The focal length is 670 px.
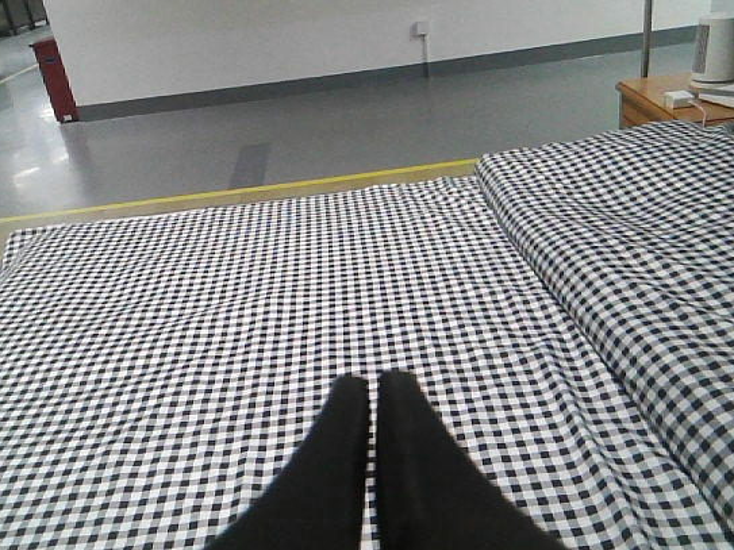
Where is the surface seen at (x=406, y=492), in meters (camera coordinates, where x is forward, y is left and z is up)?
(0.080, -0.005, -0.026)

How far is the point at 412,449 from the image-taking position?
0.090m

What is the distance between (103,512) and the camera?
2.383 feet

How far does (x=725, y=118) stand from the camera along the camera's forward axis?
5.204ft

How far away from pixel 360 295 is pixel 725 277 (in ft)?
1.679

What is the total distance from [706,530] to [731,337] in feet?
0.727

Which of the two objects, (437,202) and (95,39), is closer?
(437,202)

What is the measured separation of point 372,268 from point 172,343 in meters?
0.348

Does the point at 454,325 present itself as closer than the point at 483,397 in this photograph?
No

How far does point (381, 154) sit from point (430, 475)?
3195mm

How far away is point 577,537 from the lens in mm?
624

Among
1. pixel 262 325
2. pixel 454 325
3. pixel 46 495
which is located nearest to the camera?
pixel 46 495

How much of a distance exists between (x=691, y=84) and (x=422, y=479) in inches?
79.91

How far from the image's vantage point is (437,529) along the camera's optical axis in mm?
72

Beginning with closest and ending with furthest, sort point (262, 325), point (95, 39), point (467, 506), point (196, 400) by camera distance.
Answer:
1. point (467, 506)
2. point (196, 400)
3. point (262, 325)
4. point (95, 39)

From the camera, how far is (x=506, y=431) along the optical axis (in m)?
0.754

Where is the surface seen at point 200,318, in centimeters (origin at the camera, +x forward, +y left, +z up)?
(106.9, 26.4, -6.9)

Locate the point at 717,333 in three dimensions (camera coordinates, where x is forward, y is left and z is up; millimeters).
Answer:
(742, -384, -64)

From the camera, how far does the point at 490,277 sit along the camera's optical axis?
3.492 ft

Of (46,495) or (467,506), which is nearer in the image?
(467,506)

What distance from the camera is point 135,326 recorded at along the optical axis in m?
1.073

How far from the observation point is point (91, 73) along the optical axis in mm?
4394
